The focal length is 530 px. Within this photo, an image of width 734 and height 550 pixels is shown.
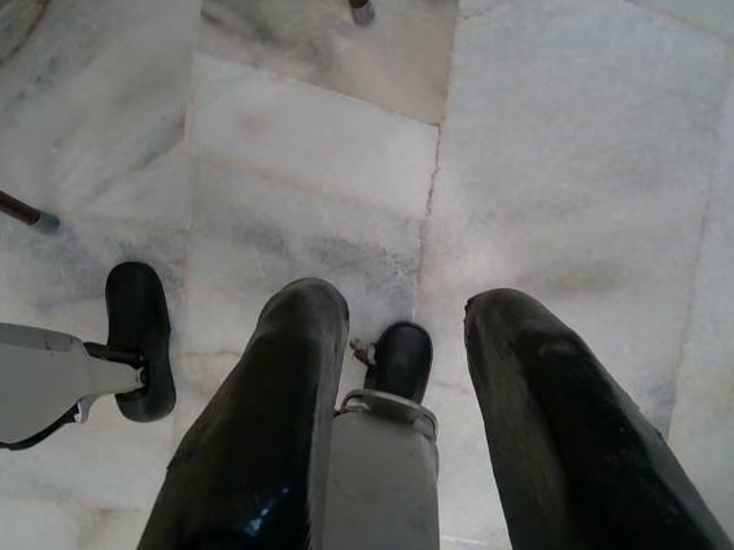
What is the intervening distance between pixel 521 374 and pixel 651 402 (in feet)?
2.139

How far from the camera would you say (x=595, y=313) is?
2.027 ft

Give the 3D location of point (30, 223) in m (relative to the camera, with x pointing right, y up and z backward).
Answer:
(-0.405, 0.062, -0.643)

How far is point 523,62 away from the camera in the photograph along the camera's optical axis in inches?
24.33

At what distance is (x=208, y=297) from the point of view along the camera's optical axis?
65.6 centimetres

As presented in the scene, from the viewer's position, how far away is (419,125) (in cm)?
62.5

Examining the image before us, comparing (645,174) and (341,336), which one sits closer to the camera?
(341,336)

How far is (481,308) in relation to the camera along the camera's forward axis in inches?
3.70

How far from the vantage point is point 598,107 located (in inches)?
24.03

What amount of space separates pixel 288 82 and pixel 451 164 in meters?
0.221

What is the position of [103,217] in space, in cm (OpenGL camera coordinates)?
(-32.9, 7.2, -66.3)

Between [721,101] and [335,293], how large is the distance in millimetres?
698

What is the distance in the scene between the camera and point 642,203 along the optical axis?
61.0 cm

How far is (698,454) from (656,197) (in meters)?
0.316

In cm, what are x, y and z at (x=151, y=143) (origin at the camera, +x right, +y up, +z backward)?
(-26.6, 16.3, -65.4)

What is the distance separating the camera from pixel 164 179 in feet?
2.147

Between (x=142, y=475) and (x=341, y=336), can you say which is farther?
(x=142, y=475)

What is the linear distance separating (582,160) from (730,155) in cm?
17.9

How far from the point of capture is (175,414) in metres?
0.668

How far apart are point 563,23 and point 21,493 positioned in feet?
2.941
